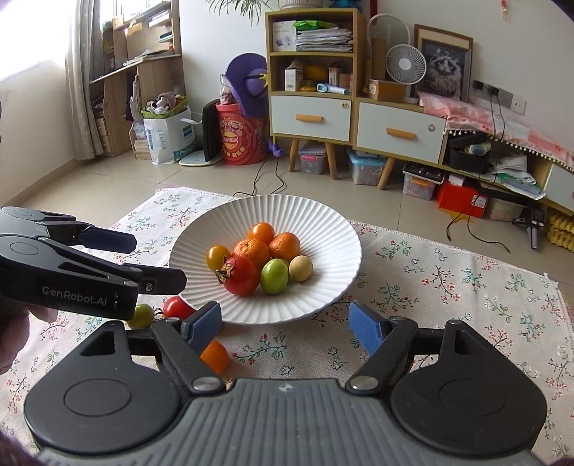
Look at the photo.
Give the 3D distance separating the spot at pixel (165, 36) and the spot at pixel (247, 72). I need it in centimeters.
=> Around 91 cm, point to point.
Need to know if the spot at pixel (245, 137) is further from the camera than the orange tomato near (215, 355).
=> Yes.
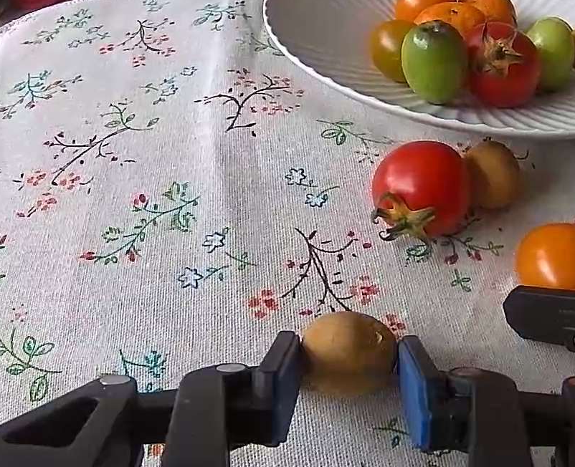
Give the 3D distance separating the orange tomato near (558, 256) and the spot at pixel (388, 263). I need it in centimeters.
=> Around 6 cm, point to point.
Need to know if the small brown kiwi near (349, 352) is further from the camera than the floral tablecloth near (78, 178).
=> No.
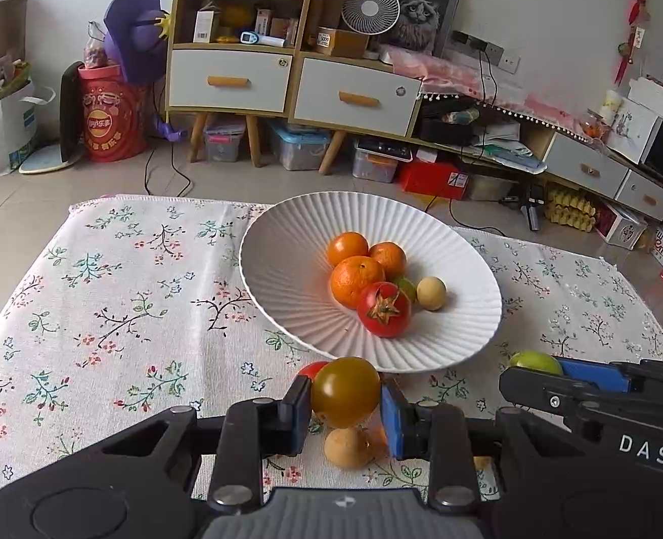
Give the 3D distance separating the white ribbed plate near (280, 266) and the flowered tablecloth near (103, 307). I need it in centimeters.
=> Around 15 cm, point to point.
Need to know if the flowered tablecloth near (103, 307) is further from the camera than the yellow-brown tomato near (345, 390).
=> Yes.
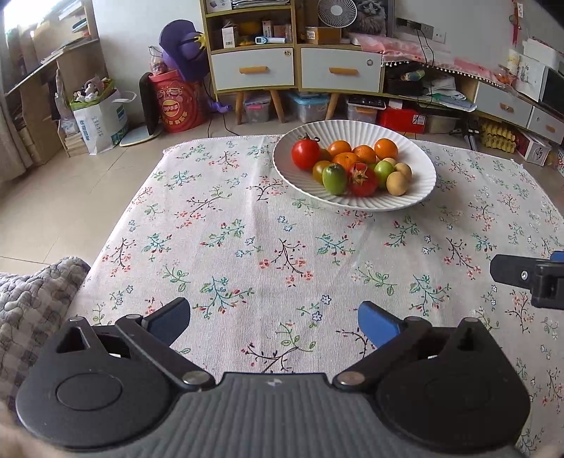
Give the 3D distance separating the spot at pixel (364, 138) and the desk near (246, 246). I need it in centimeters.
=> Around 25 cm, point to point.
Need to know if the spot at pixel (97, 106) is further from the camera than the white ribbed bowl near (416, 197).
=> Yes.
